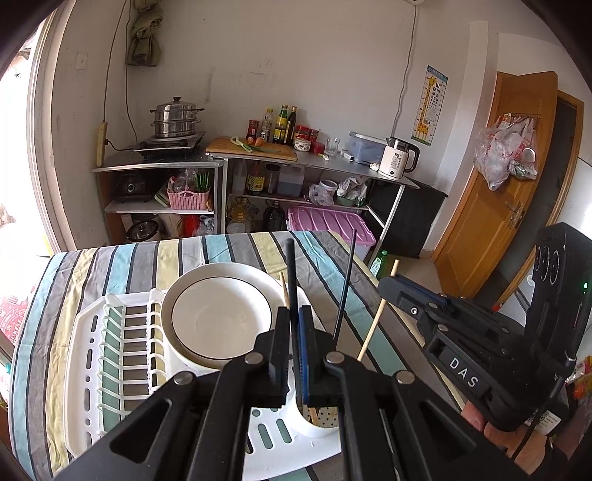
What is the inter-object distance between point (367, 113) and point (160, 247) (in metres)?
1.405

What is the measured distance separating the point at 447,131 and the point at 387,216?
974 millimetres

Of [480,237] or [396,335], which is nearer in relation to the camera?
[396,335]

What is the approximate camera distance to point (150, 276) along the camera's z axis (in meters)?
0.326

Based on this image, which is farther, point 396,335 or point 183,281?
point 396,335

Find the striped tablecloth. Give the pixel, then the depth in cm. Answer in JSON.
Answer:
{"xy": [122, 263], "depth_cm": 32.9}

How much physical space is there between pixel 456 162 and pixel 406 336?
168.8 centimetres

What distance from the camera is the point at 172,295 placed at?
8.92 inches

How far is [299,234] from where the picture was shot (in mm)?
502

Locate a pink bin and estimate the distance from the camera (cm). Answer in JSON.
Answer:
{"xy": [326, 222], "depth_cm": 130.9}

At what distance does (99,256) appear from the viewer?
324 millimetres

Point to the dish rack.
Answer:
[89, 355]

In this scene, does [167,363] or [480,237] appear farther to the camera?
[480,237]

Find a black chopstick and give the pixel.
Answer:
(291, 274)

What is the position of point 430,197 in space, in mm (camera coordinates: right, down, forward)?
(1034, -427, 1441)

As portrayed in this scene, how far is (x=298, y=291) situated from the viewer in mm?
344

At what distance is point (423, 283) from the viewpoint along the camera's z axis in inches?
59.62

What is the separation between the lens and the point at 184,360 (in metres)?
0.176

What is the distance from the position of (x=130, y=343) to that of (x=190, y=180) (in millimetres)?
892

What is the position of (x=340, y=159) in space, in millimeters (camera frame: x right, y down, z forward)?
(273, -536, 1190)

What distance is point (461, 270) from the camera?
129.2 centimetres

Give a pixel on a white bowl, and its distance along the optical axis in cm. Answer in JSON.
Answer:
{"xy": [218, 318], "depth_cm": 24.8}
